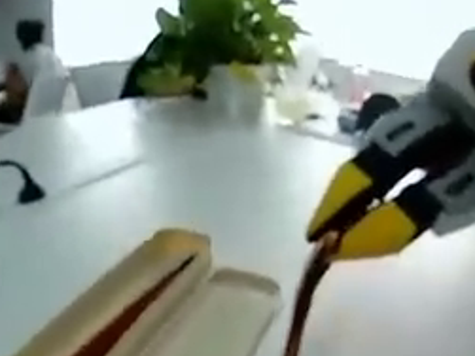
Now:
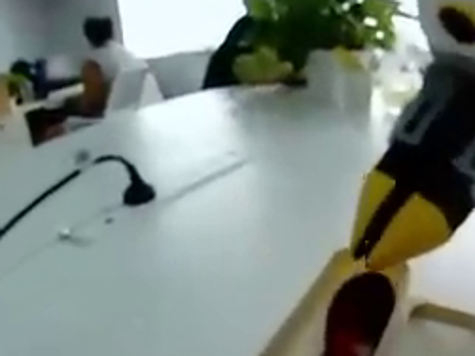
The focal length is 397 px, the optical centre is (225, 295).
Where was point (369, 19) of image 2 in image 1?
[273, 36]
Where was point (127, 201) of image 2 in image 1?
[21, 200]
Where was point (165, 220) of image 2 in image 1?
[54, 216]
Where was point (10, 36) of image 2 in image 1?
out of view
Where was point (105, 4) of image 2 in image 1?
[39, 8]
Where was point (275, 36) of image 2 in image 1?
[179, 52]
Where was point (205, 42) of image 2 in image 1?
[128, 53]
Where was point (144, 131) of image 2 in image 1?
[51, 139]
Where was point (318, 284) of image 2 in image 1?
[140, 258]
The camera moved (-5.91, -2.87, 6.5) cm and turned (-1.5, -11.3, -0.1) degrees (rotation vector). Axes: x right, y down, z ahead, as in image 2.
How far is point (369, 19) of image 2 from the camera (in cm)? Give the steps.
Match in image 1: (273, 36)
Lens distortion: too large to triangulate
Depth ≈ 69.5 cm
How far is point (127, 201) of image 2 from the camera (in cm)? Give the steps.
Match in image 1: (21, 200)
Lens distortion: too large to triangulate
Depth ≈ 40.1 cm
